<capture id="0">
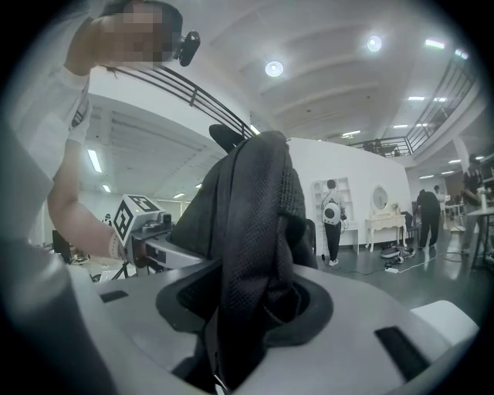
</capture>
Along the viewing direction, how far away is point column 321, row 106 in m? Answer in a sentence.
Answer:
The estimated depth of point column 321, row 106 from the camera is 4.08 m.
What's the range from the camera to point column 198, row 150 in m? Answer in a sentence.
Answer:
The distance from the camera to point column 198, row 150 is 2.21 m.
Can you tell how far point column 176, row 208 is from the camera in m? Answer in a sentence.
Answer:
The distance between the lens and point column 176, row 208 is 5.87 m.
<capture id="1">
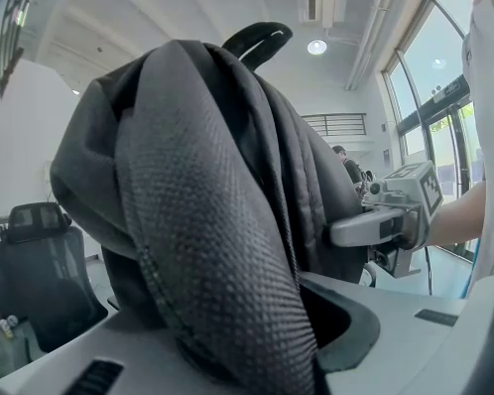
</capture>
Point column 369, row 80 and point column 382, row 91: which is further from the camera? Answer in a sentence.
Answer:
Of point column 369, row 80 and point column 382, row 91, the camera is farther from point column 369, row 80.
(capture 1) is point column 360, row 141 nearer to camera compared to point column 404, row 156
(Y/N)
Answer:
N.
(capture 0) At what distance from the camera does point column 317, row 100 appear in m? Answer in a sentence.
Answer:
Along the camera's viewing axis, point column 317, row 100 is 3.79 m out.
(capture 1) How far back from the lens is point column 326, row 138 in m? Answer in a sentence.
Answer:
Judging by eye, point column 326, row 138 is 3.92 m from the camera.
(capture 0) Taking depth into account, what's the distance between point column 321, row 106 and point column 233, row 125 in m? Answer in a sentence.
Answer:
In the real scene, point column 321, row 106 and point column 233, row 125 are separated by 4.90 m, point to point.
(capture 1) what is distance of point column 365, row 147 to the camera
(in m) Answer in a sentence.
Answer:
From the lens, point column 365, row 147 is about 3.54 m away.
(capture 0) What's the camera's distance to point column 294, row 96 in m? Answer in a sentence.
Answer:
The estimated depth of point column 294, row 96 from the camera is 3.85 m.
